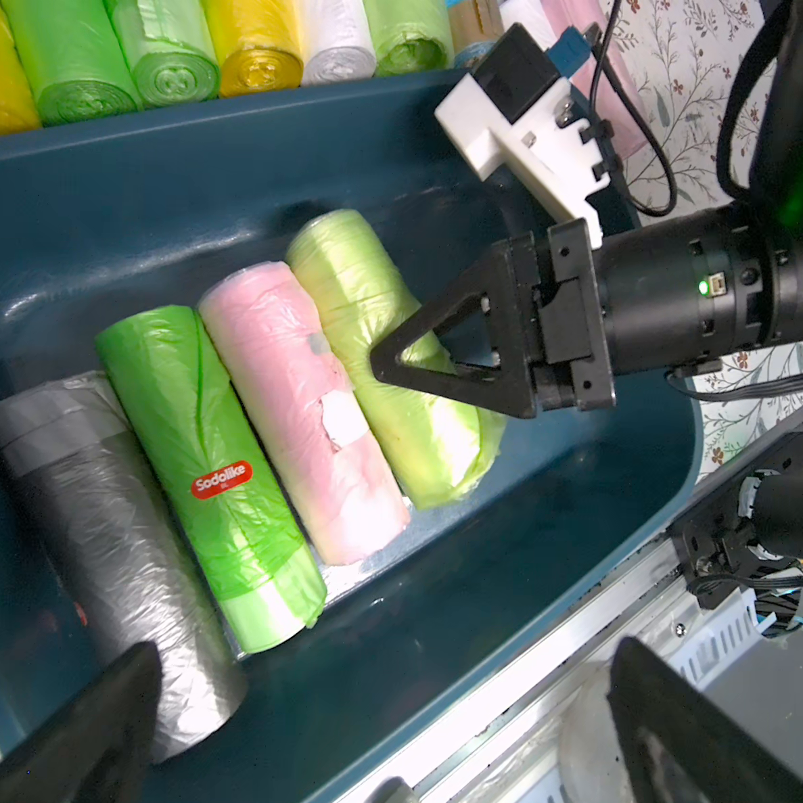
### Which border of the frame, left or right, lies nearest the grey roll at <87, 488>?
left

### If the items were listed from top to bottom as they appear in the image, would the bright green roll at <439, 438> come after the pink roll at <258, 311>?
yes

### Would a hand coming straight in from the left edge of the frame pass the pink roll at <258, 311>'s horizontal position before reaching the bright green roll at <439, 438>'s?
yes

### If I tell a helper to swap the grey roll at <87, 488> with the bright green roll at <439, 438>, in which direction would they carry the grey roll at <87, 488> across the image, right or left?
right

